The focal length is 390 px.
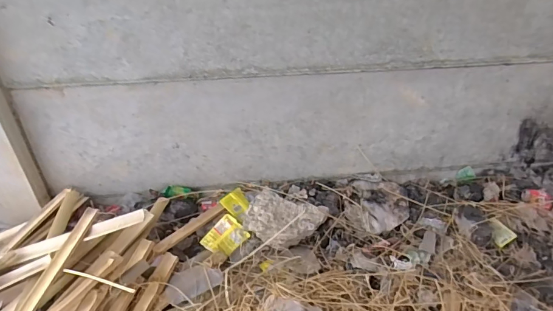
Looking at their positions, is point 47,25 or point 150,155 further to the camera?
point 150,155

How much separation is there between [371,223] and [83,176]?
2.919ft

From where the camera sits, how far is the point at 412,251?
1.108 meters

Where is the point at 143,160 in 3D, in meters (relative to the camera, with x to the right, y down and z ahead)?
(-0.410, 0.014, 1.189)

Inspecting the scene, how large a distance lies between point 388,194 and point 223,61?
677mm

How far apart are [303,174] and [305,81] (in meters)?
0.336

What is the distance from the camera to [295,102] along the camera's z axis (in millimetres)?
1127

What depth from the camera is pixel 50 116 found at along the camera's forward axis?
1059mm

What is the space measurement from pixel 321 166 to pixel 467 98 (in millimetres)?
502

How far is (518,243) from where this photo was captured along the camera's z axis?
114.7 centimetres

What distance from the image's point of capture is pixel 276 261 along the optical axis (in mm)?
1083

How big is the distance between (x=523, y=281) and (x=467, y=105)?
535mm

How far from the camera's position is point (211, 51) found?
3.374 feet

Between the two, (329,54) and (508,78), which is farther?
(508,78)

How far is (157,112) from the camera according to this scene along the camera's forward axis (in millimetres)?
1115

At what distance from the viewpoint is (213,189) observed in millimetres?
1281

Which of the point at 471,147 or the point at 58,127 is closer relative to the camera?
the point at 58,127

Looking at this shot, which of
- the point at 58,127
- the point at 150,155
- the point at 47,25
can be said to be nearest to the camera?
the point at 47,25

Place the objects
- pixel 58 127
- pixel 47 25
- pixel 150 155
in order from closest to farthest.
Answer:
pixel 47 25 → pixel 58 127 → pixel 150 155

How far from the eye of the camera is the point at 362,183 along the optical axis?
129.2 cm

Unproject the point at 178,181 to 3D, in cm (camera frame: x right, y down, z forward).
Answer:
(-32.1, 8.7, 127.1)

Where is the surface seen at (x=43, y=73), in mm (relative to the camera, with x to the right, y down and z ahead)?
(-604, -213, 1002)

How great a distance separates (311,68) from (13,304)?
92.2cm
